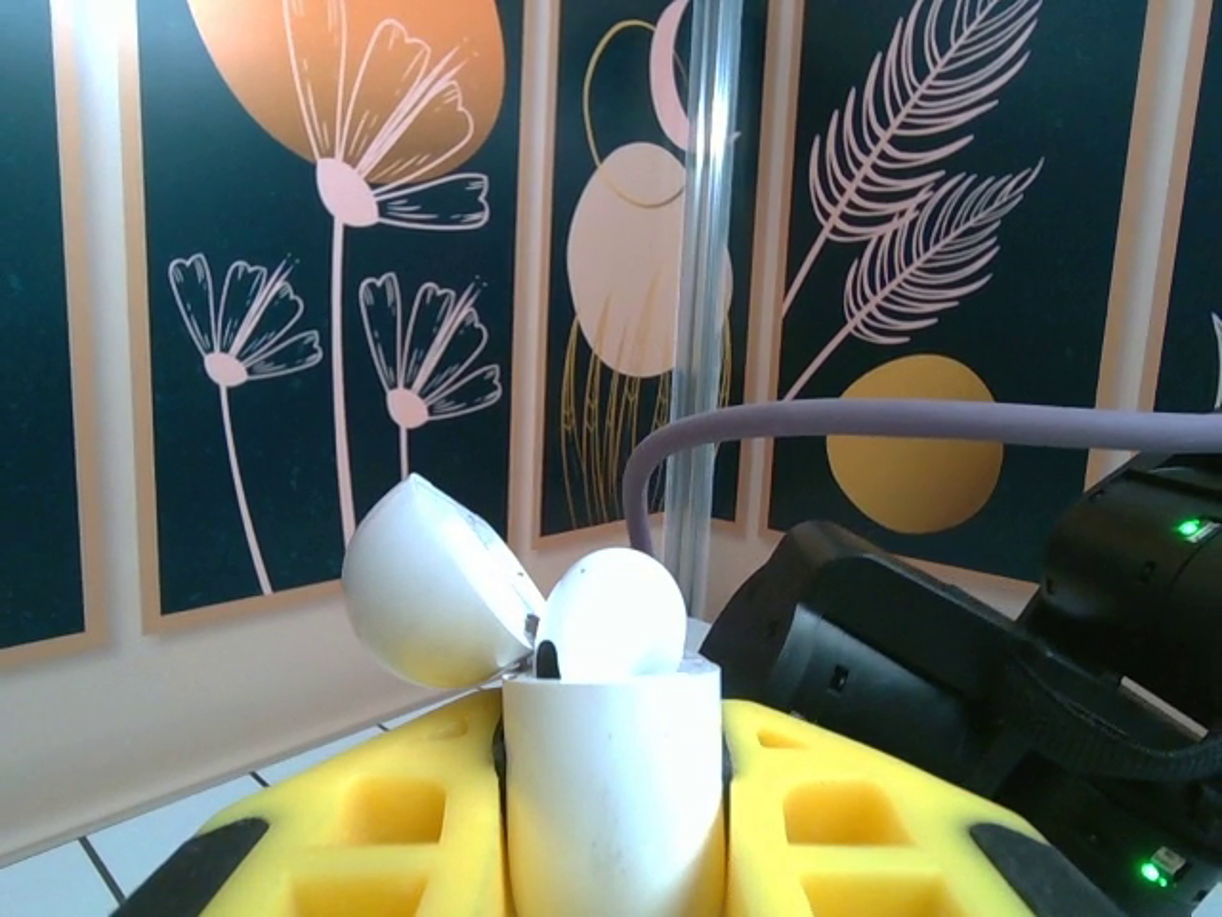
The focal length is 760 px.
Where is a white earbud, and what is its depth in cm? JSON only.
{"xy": [613, 625], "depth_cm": 7.3}
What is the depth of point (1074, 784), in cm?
16.9
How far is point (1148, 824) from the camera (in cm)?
16.3
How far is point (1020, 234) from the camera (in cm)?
67.8
